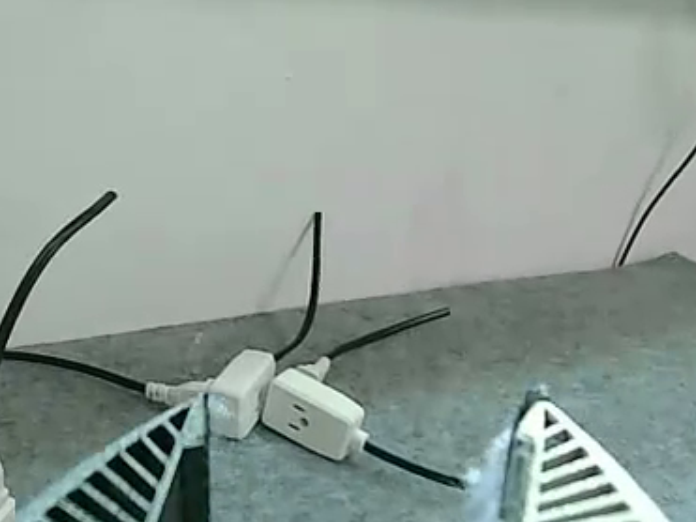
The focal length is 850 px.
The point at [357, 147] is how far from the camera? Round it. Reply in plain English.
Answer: In this image, the depth of the point at [357, 147] is roughly 0.53 m.
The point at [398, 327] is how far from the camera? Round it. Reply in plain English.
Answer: In this image, the depth of the point at [398, 327] is roughly 0.56 m.
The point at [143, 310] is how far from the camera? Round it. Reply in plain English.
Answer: In this image, the depth of the point at [143, 310] is roughly 0.50 m.
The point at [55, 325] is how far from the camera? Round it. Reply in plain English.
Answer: In this image, the depth of the point at [55, 325] is roughly 0.48 m.
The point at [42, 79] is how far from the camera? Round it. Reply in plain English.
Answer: In this image, the depth of the point at [42, 79] is roughly 0.41 m.
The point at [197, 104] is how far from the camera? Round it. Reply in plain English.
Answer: In this image, the depth of the point at [197, 104] is roughly 0.46 m.
